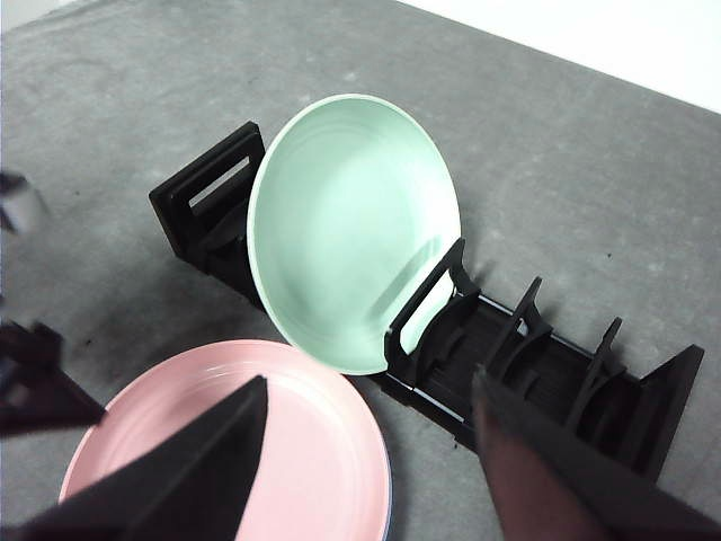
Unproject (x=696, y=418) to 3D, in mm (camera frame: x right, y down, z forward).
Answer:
(246, 113, 383)

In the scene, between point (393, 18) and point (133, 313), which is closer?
point (133, 313)

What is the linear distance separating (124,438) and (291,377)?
11.8 centimetres

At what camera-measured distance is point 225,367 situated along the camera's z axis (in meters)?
0.384

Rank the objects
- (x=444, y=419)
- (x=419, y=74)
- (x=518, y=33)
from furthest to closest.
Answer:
(x=518, y=33), (x=419, y=74), (x=444, y=419)

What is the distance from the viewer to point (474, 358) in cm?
40.3

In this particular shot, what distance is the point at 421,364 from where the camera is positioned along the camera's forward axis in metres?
0.381

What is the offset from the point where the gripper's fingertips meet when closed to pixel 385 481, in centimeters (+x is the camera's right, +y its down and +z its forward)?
(1.0, 10.7, 20.3)

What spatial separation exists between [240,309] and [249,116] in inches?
10.43

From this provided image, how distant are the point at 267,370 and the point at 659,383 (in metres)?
0.275

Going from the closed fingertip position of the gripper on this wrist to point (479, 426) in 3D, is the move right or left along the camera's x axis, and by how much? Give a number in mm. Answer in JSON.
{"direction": "right", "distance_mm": 23}

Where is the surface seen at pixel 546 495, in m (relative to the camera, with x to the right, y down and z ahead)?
(0.028, 0.036, 0.081)

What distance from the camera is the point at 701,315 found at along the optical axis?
17.29 inches

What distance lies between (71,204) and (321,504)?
37.9cm

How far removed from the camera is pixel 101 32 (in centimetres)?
69.6

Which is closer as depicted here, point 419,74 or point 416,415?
point 416,415

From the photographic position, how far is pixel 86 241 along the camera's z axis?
475mm

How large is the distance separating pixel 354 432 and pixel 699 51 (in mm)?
577

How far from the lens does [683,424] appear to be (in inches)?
15.00

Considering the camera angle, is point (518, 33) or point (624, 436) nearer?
point (624, 436)

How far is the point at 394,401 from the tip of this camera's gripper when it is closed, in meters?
0.275

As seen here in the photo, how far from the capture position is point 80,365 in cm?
40.1

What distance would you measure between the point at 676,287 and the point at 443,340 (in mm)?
225

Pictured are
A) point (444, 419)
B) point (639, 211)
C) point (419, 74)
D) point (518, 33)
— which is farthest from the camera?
point (518, 33)

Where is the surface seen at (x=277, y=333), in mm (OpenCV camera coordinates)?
(-76, 53, 423)

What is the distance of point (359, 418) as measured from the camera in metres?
0.356

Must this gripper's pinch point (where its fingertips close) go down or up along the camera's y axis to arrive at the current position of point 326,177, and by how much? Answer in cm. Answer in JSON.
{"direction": "up", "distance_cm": 9.6}
